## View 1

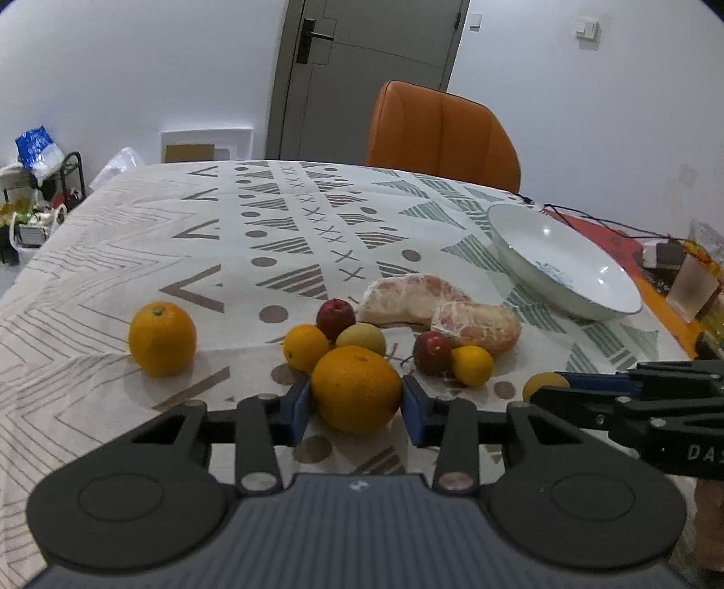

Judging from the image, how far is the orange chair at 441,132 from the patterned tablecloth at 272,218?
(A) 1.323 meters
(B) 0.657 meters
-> B
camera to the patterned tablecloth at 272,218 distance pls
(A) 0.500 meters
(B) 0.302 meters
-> B
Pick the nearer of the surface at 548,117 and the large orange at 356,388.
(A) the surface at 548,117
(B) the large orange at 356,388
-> B
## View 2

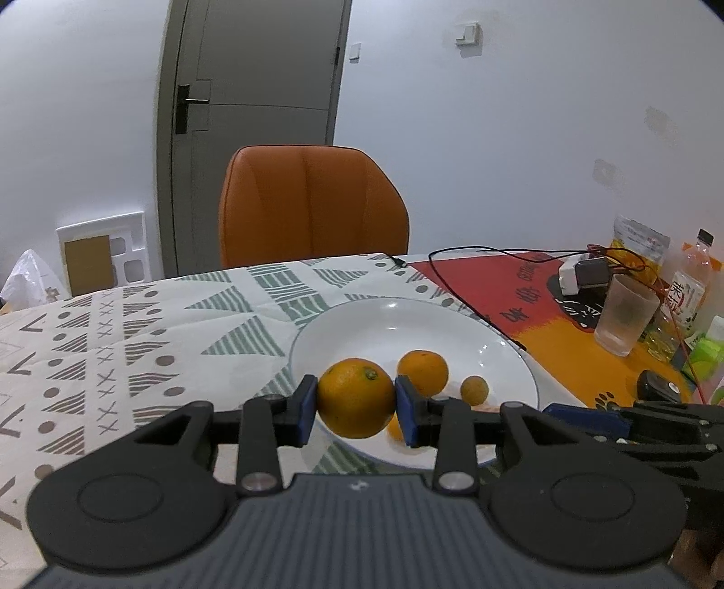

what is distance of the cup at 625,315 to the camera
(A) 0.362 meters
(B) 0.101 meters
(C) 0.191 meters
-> A
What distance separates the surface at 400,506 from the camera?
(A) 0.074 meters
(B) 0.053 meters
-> B
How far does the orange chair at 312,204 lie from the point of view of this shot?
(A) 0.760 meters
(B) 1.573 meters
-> A
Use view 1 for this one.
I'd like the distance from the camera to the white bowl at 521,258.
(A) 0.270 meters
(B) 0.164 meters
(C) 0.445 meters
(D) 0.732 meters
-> A
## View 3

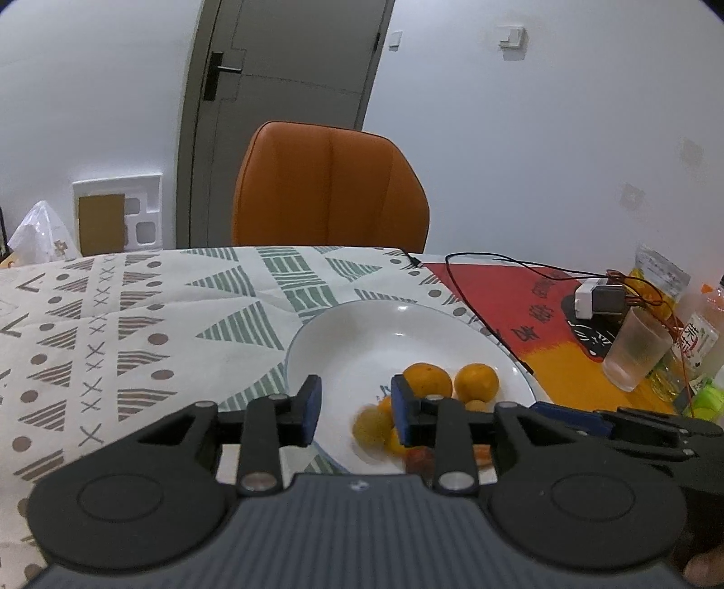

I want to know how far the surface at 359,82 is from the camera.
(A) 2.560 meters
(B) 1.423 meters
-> B
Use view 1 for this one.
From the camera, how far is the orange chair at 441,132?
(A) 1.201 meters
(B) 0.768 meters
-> B
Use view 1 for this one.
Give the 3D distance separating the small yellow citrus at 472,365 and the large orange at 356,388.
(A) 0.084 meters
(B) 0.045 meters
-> A
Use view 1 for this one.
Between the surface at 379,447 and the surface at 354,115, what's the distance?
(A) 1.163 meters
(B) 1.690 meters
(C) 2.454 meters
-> B
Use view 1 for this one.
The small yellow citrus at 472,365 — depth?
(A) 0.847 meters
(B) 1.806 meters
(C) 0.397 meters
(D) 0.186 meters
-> D
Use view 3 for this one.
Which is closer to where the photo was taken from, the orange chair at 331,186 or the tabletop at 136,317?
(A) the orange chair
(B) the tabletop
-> B
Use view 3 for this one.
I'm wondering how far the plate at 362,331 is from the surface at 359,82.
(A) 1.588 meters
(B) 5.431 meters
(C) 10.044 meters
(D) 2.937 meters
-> A
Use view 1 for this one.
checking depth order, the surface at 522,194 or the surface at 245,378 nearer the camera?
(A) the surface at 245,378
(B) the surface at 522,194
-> A
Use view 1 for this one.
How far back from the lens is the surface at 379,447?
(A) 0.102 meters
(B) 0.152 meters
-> B
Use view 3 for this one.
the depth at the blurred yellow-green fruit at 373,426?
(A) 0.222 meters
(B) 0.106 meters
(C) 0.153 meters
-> A
